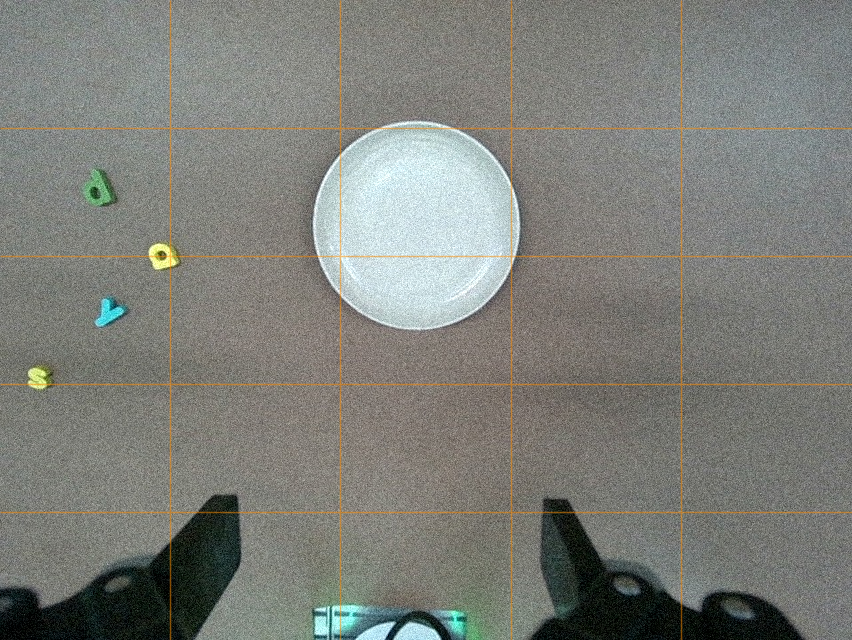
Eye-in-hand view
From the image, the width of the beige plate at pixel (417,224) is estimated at 0.198 m.
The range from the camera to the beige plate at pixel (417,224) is 0.514 m.
